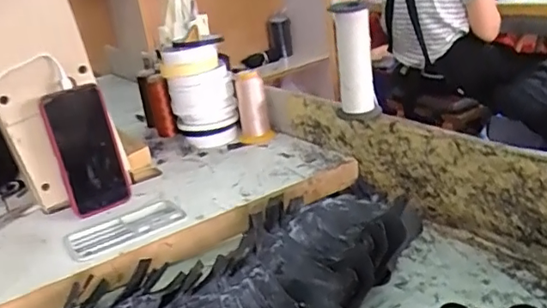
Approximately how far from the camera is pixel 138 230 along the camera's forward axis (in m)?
0.689

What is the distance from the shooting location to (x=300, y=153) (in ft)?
2.804

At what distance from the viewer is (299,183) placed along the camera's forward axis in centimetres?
74.1

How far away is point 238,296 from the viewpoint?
51.4 cm

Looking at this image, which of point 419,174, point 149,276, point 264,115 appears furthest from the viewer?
point 264,115

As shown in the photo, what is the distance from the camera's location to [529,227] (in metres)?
0.578

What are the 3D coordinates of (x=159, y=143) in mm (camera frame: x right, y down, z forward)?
(-198, -19, 960)

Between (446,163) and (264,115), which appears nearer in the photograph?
(446,163)

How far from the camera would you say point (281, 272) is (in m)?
0.555

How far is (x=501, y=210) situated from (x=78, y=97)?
0.551 meters

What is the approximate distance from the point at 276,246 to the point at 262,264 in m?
0.024

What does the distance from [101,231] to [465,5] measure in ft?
4.604

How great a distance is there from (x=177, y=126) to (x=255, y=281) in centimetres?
46.2

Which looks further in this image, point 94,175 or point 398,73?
point 398,73

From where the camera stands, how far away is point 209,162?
0.875 m

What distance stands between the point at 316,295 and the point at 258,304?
2.23 inches

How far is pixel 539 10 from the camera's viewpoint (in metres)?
1.934

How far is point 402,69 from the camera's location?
189.7 cm

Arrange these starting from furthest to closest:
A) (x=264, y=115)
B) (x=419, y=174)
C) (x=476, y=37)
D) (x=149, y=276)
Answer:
(x=476, y=37) → (x=264, y=115) → (x=419, y=174) → (x=149, y=276)

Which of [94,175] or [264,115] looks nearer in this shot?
[94,175]

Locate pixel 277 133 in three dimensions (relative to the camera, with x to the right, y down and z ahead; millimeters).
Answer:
(7, -34, 950)

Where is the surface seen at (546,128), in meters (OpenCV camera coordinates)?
(0.592, -0.055, 1.213)

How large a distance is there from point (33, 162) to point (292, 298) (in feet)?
1.301
